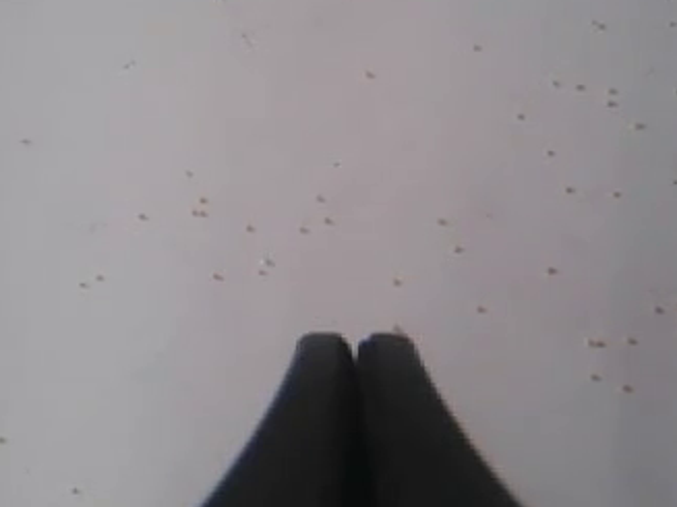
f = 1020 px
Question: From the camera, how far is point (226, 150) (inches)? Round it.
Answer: 12 inches

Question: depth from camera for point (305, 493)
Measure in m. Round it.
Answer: 0.08 meters

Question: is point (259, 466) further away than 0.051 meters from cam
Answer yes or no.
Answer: yes

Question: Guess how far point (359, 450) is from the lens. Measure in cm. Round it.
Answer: 9 centimeters

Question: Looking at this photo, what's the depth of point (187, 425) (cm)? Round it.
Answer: 30 centimeters

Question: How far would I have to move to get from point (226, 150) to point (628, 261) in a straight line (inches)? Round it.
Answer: 5 inches

